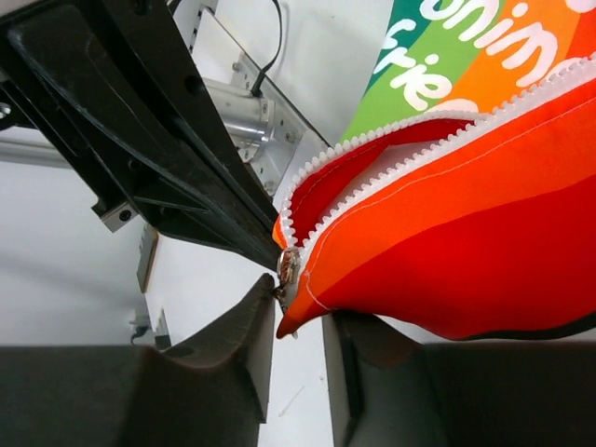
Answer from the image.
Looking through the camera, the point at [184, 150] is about 144 millimeters away.
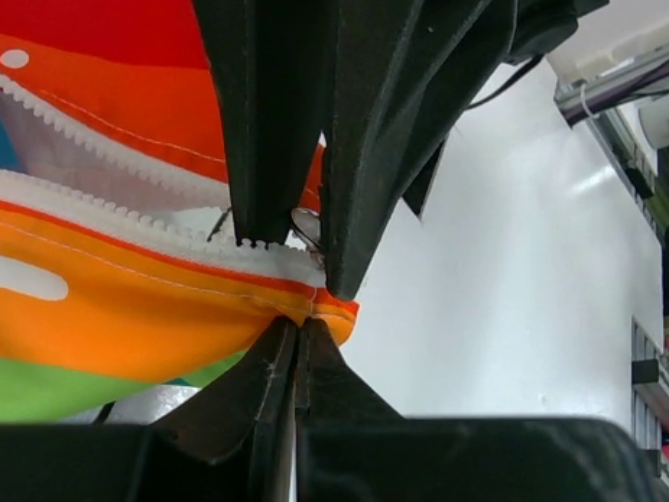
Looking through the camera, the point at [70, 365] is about 138 millimeters away.
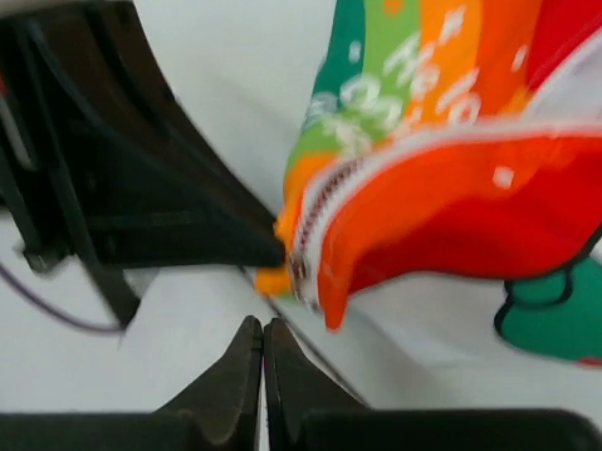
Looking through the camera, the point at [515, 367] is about 266 millimeters away.
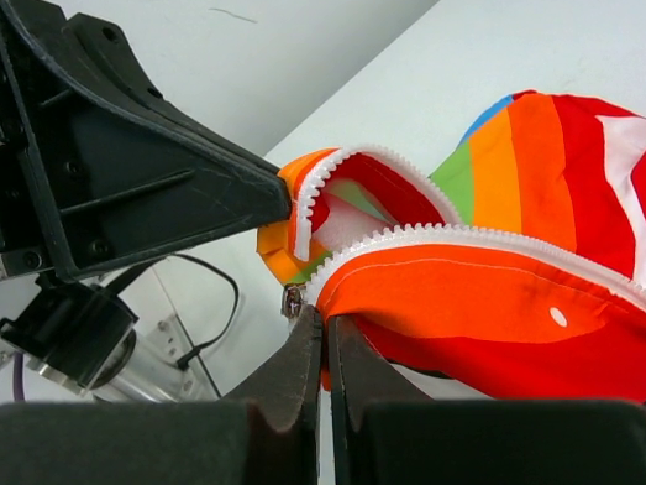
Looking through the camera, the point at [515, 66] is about 559 millimeters away.
